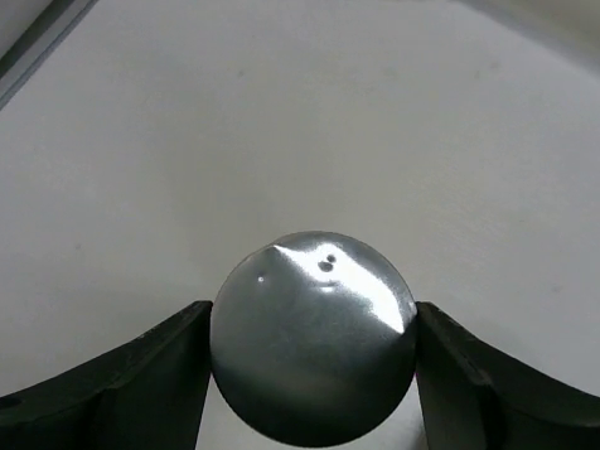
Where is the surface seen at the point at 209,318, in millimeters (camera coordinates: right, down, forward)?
(-26, 27, 140)

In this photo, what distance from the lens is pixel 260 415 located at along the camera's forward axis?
12.6 cm

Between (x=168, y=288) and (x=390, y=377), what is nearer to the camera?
(x=390, y=377)

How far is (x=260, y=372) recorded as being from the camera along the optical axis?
12.7 cm

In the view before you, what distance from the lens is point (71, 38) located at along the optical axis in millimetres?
392

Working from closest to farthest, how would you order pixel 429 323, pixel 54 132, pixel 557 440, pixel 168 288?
pixel 557 440 → pixel 429 323 → pixel 168 288 → pixel 54 132

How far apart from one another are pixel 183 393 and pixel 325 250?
53mm

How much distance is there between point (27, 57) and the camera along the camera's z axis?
38.5 centimetres

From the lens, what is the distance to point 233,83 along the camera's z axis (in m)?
0.395

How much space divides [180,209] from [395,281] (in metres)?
0.243

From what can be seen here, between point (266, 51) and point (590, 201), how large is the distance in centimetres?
29.5

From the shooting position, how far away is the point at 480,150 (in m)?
0.400

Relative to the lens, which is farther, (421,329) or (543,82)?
(543,82)

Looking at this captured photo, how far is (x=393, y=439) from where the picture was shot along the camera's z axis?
0.316 m

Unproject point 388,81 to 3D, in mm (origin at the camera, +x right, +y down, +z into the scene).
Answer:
(74, -119, 412)

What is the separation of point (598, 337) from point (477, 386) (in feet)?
1.131

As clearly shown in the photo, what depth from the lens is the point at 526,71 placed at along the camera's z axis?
435 mm

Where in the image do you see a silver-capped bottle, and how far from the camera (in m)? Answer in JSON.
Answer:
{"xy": [313, 340], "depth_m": 0.128}
